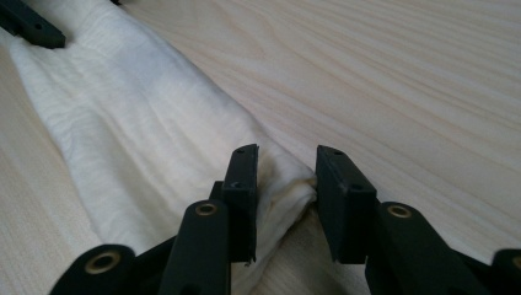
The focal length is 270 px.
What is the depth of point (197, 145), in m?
0.11
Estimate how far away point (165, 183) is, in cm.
10.3
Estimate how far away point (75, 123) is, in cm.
13.0
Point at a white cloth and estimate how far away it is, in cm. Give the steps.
Pixel: (146, 127)
Edges: (85, 207), (202, 72)
Apparent size = √((202 − 85)² + (207 − 72)²) = 179 px
Actual size ≈ 8.2 cm
Distance from the camera = focal length × actual size / apparent size = 270 × 8.2 / 179 = 12.4 cm
